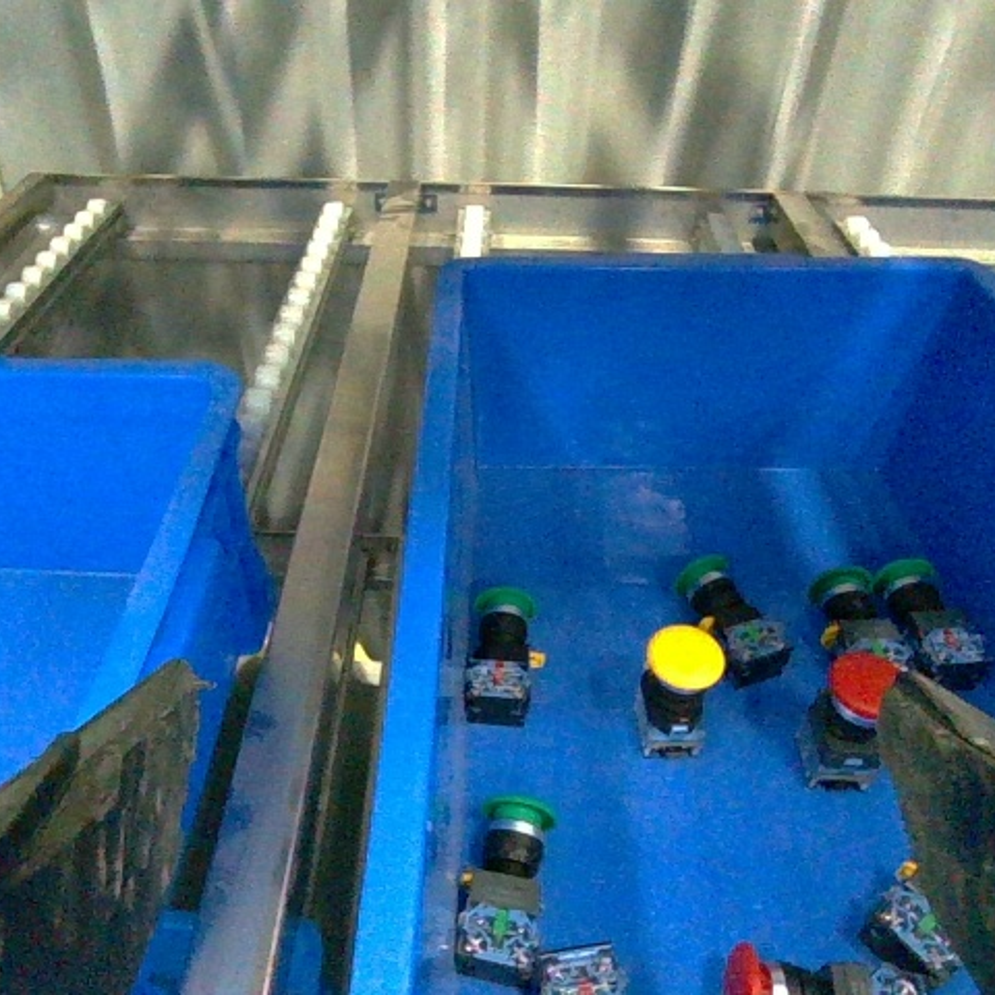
how should the end effector move to reach the red button @ (863, 687), relative to itself
(Unit: metres)

It needs 0.189 metres right, 0.203 metres down and 0.223 metres forward.

How far is the yellow button @ (683, 660) from the end effector fingertips (metres)?

Approximately 0.336 metres.

